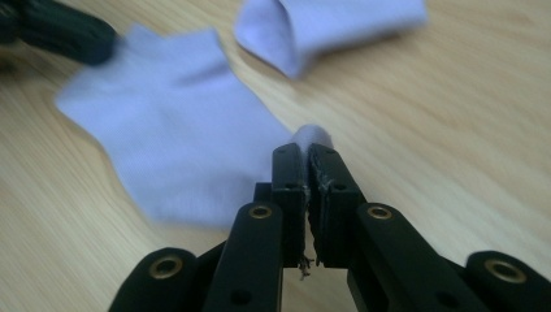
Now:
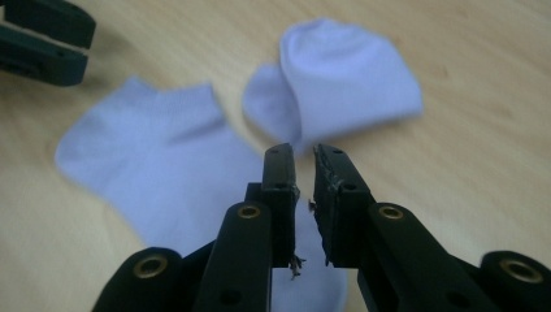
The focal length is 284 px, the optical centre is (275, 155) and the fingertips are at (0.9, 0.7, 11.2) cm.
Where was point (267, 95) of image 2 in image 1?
[260, 23]
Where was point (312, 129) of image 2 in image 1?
[307, 43]
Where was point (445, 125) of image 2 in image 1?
[454, 37]
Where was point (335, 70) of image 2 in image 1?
out of view
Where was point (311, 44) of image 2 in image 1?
out of view
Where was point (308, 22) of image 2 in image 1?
out of view
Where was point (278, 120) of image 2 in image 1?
[273, 47]
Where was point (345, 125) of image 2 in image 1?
[340, 33]
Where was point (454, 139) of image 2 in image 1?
[465, 50]
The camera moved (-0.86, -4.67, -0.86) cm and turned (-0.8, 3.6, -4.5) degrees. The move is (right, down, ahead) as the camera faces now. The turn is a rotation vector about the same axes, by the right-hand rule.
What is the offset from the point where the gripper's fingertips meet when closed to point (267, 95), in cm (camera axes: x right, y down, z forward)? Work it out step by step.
Match in image 1: (260, 23)
Lens distortion: small
With the camera's turn undone = (260, 23) rotated by (0.8, -3.6, 4.5) degrees = (253, 16)
Shift in y = 16 - 95 = -79 px
Pixels from centre = 16 - 155 = -139 px
Depth = (focal length * move down - pixels from centre * move ahead) / shift = (284 * (-4.67) - (-139) * (-0.86)) / (-79) = (-1326.28 - 119.54) / (-79) = -1445.82 / (-79) = 18.3 cm
Right of the camera = (x - centre x) * depth / focal length = (267 - 275) * 18.3 / 284 = -0.5 cm
Down from the camera = (y - centre y) * depth / focal length = (95 - 155) * 18.3 / 284 = -3.9 cm
From the fingertips = (right, down, depth) - fingertips = (-0.5, -3.9, 18.3) - (0.9, 0.7, 11.2) = (-1.4, -4.6, 7.1) cm
If I closed now, would that point be between the fingertips? no
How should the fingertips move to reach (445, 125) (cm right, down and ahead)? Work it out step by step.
Match in image 1: (454, 37)
Lens distortion: small
With the camera's turn undone = (454, 37) rotated by (0.8, -3.6, 4.5) degrees = (439, 50)
Shift in y = 50 - 125 = -75 px
Pixels from centre = 50 - 155 = -105 px
Depth = (focal length * move down - pixels from centre * move ahead) / shift = (284 * (-4.67) - (-105) * (-0.86)) / (-75) = (-1326.28 - 90.3) / (-75) = -1416.58 / (-75) = 18.9 cm
Right of the camera = (x - centre x) * depth / focal length = (445 - 275) * 18.9 / 284 = 11.3 cm
Down from the camera = (y - centre y) * depth / focal length = (125 - 155) * 18.9 / 284 = -2.0 cm
From the fingertips = (right, down, depth) - fingertips = (11.3, -2.0, 18.9) - (0.9, 0.7, 11.2) = (10.4, -2.7, 7.7) cm
If I closed now, would that point be between the fingertips? no
